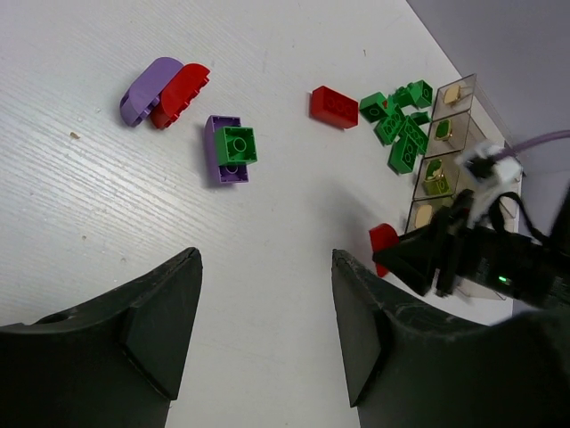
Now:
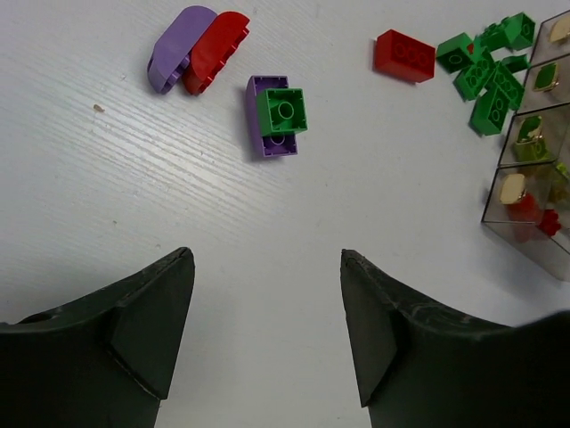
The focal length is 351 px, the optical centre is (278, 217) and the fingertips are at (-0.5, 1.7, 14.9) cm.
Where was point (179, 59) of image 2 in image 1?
[150, 98]
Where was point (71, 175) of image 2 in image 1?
[46, 193]
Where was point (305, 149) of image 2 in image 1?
[254, 178]
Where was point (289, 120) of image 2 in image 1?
[242, 153]
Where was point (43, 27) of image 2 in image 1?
[28, 64]
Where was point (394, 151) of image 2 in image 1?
[328, 183]
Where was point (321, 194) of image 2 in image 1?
[268, 218]
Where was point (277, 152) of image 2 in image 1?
[231, 179]
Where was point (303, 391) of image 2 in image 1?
[255, 399]
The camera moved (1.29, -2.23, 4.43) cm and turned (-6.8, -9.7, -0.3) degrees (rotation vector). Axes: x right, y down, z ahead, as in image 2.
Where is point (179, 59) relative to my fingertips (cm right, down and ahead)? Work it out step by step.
Match in image 1: (150, 98)
Lens distortion: small
With the camera's turn undone = (150, 98) rotated by (6.8, 9.7, 0.3) degrees = (210, 56)
Parallax in x = 210 - 179 = 31 px
Pixels from centre = 210 - 278 = -68 px
Depth = (focal length × move right - pixels from centre × move ahead) / parallax = (351 × 1.29 - (-68) × 4.43) / 31 = (452.79 - (-301.24)) / 31 = 754.03 / 31 = 24.3 cm
Right of the camera = (x - centre x) × depth / focal length = (179 - 278) × 24.3 / 351 = -6.9 cm
Down from the camera = (y - centre y) × depth / focal length = (59 - 217) × 24.3 / 351 = -10.9 cm
Offset = (right, down, depth) - fingertips = (-6.9, -10.9, 24.3) - (-0.5, 1.7, 14.9) = (-6.4, -12.6, 9.4) cm
Between the fingers? no
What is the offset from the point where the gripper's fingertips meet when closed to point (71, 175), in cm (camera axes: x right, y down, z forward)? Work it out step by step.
Match in image 1: (46, 193)
Lens distortion: small
With the camera's turn undone = (46, 193) rotated by (6.8, 9.7, 0.3) degrees = (121, 154)
Parallax in x = 121 - 71 = 50 px
Pixels from centre = 121 - 278 = -157 px
Depth = (focal length × move right - pixels from centre × move ahead) / parallax = (351 × 1.29 - (-157) × 4.43) / 50 = (452.79 - (-695.51)) / 50 = 1148.3 / 50 = 23.0 cm
Right of the camera = (x - centre x) × depth / focal length = (71 - 278) × 23.0 / 351 = -13.6 cm
Down from the camera = (y - centre y) × depth / focal length = (175 - 217) × 23.0 / 351 = -2.8 cm
Offset = (right, down, depth) - fingertips = (-13.6, -2.8, 23.0) - (-0.5, 1.7, 14.9) = (-13.1, -4.5, 8.1) cm
Between the fingers? no
